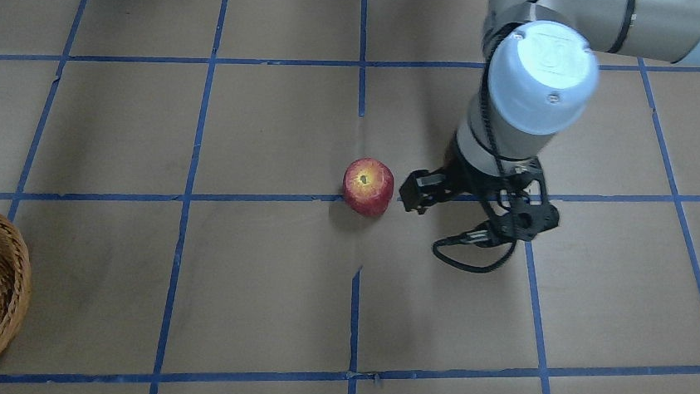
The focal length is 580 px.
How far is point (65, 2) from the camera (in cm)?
100.7
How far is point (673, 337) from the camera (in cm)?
77.4
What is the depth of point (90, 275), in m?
0.781
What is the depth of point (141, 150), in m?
0.874
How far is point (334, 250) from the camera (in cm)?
81.3
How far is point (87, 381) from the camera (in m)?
0.717
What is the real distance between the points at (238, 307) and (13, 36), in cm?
61.0
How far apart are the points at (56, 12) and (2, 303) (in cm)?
49.6
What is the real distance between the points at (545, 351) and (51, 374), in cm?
62.4
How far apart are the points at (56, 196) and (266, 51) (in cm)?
37.8
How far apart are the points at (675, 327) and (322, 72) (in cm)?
64.1
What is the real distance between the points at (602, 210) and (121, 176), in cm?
71.7
